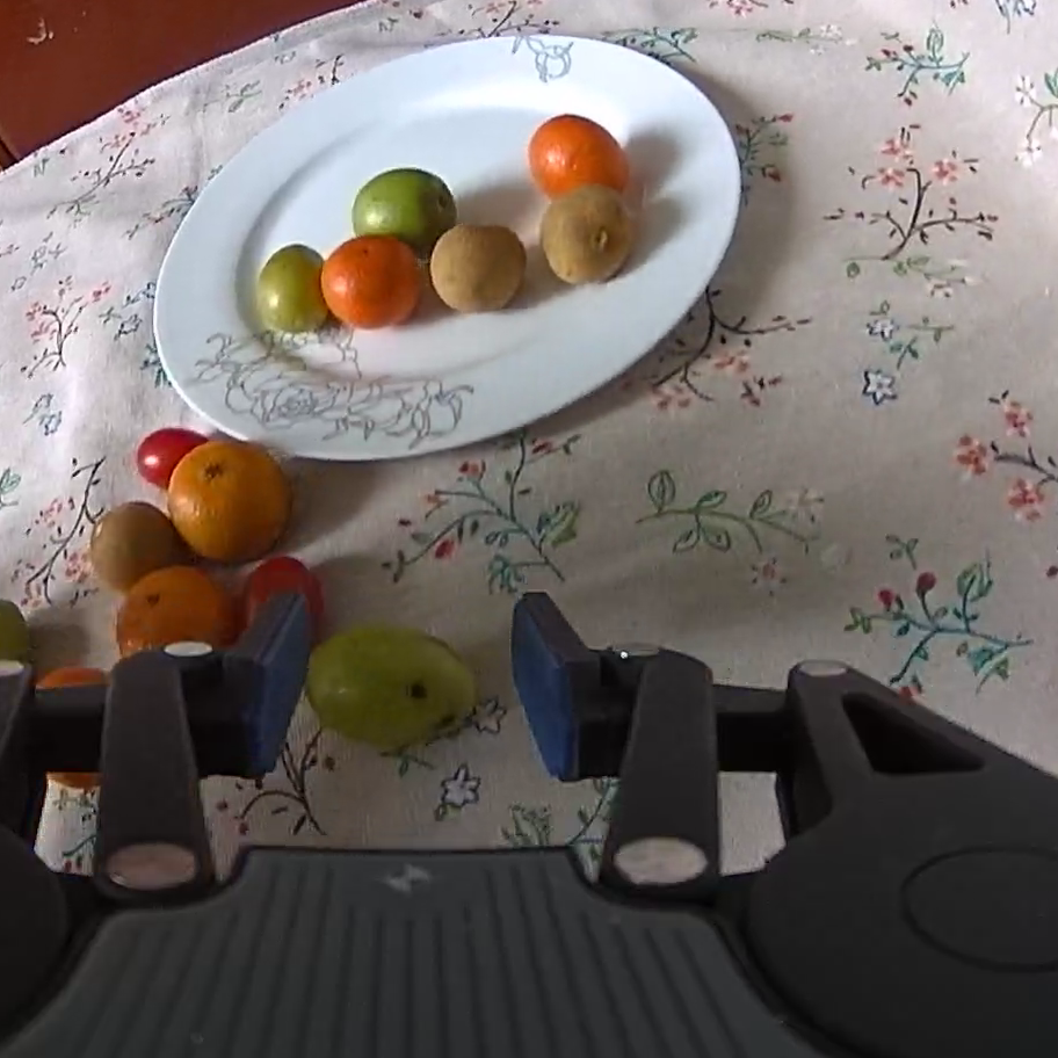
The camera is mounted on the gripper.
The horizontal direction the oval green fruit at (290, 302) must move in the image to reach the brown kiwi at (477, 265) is right.
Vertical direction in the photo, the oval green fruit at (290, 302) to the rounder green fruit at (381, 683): down.
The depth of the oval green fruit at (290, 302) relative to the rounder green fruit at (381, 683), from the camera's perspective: farther.
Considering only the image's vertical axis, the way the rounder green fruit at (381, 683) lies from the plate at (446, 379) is down.
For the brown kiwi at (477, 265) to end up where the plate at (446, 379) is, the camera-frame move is 1 centimeter left, 3 centimeters down and 0 centimeters back.
